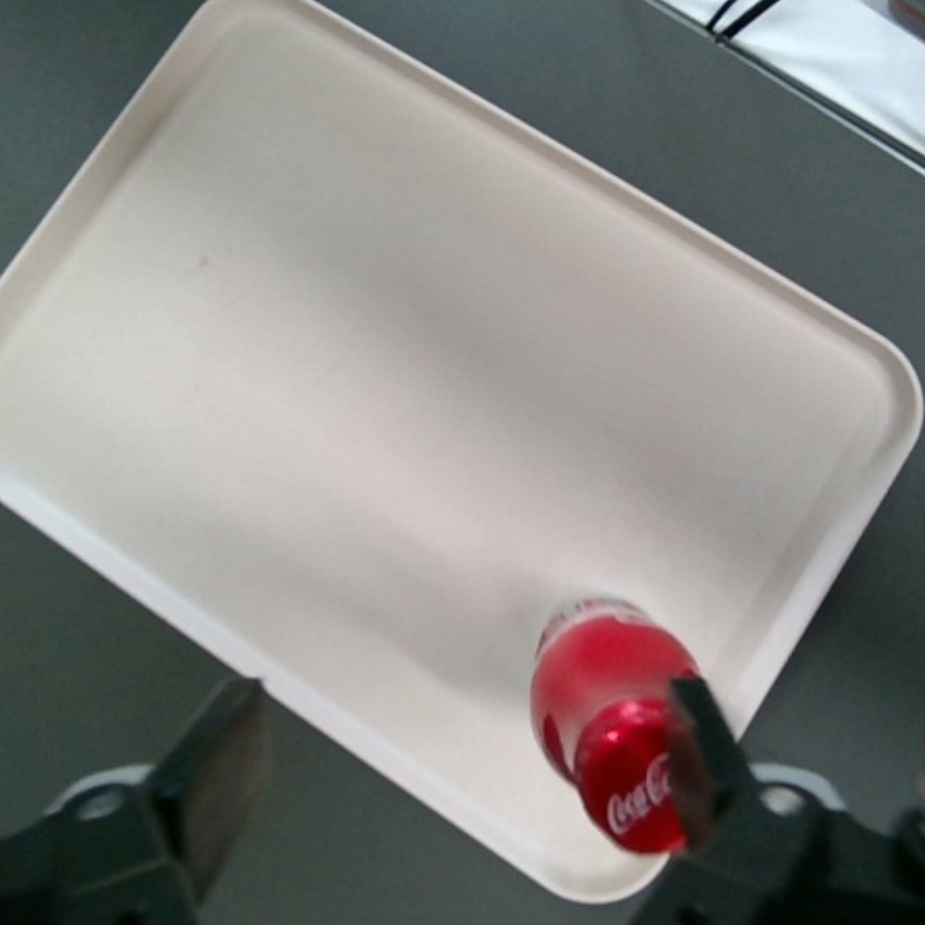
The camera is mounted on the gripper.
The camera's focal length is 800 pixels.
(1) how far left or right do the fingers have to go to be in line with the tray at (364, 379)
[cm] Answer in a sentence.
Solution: In the left-right direction, the tray at (364, 379) is displaced from the claw by 5.4 cm to the left.
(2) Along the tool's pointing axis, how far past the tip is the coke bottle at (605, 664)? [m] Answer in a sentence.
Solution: The remaining forward travel before the fingers are even with the coke bottle at (605, 664) is 0.069 m.
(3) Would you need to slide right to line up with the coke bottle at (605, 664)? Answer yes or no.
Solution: Yes
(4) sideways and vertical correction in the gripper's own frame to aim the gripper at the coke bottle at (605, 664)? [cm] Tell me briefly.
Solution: Move 3.7 cm to the right and 2.2 cm down.
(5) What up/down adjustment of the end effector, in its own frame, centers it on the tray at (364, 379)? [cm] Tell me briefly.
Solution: Shift 4.8 cm up.
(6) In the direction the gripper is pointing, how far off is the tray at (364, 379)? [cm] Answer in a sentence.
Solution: Counting only the direction the gripper points, the tray at (364, 379) is ahead of the jaw tips by 21.0 cm.
